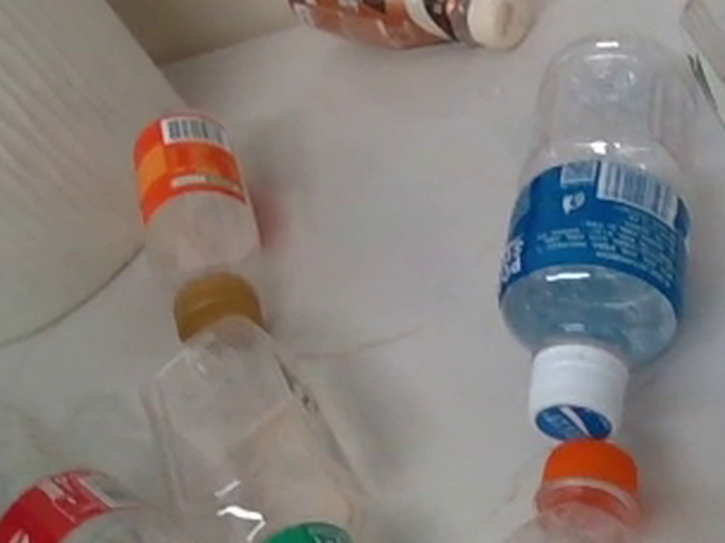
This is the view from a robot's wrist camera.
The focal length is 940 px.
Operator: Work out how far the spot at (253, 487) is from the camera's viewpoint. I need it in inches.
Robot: about 12.7 inches
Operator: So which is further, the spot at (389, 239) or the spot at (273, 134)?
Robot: the spot at (273, 134)
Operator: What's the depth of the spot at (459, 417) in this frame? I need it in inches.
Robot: about 14.2 inches
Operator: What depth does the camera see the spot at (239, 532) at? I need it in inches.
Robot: about 12.6 inches
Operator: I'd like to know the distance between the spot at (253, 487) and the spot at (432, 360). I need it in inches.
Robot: about 4.0 inches
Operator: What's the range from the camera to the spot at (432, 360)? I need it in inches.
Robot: about 15.3 inches
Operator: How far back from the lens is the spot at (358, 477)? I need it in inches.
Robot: about 14.5 inches
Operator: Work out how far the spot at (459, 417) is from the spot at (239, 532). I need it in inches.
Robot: about 3.7 inches
